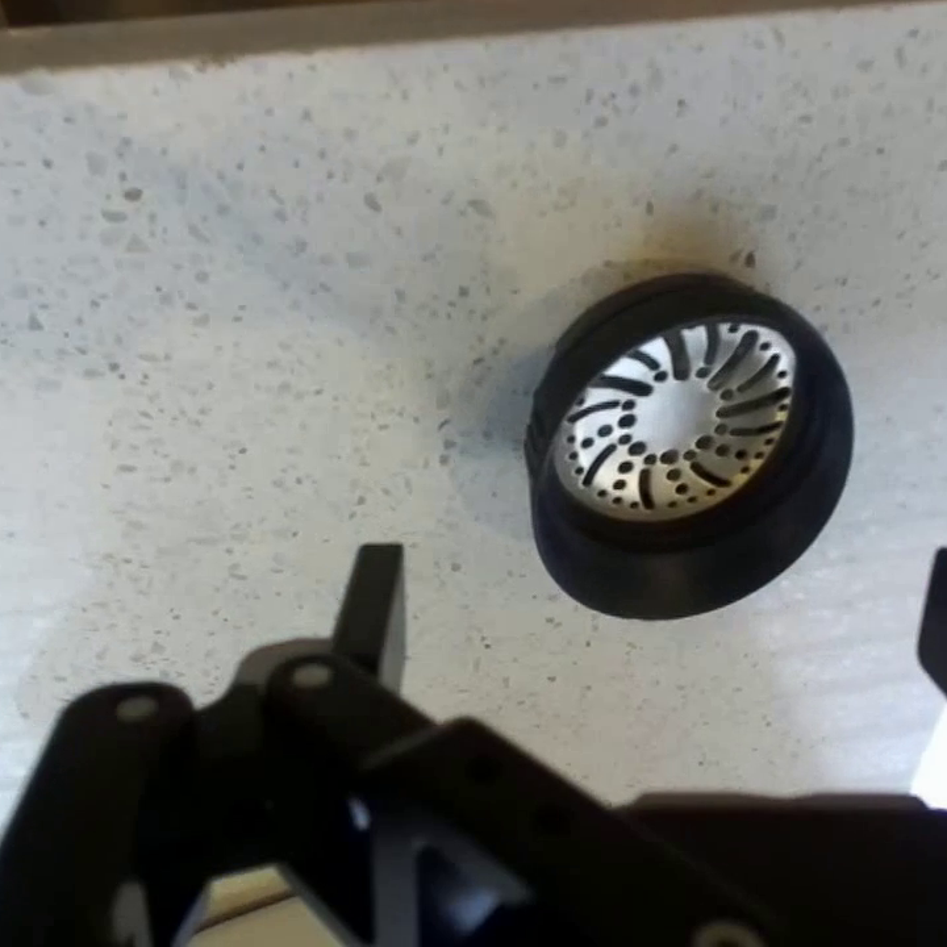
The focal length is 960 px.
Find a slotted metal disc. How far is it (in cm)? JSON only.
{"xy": [670, 429], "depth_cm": 25.7}
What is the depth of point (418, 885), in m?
0.10
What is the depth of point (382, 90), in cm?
20.0
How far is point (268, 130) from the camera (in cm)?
20.1
